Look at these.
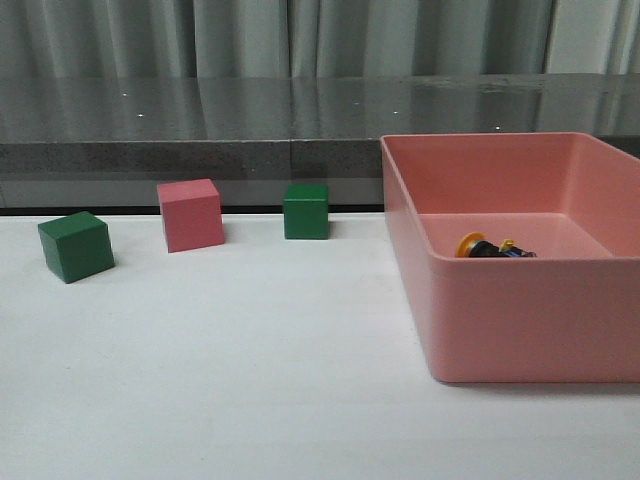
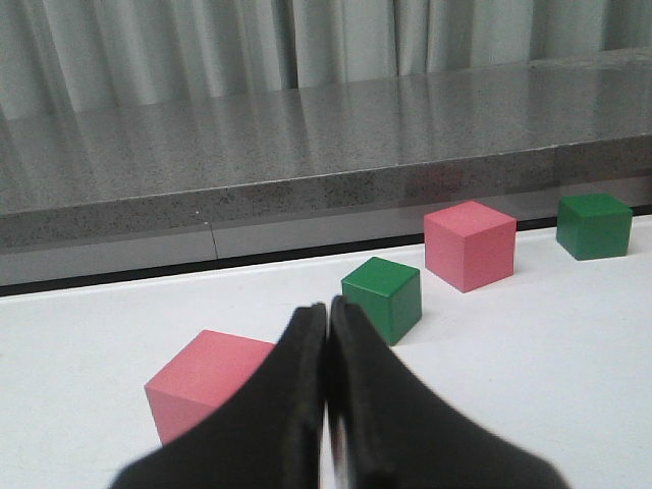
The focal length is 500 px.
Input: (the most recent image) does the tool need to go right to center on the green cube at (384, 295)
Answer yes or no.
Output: Yes.
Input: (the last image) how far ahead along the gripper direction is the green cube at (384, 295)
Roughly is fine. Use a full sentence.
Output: Depth-wise, along the approach, the green cube at (384, 295) lies in front of the fingers by 10 inches.
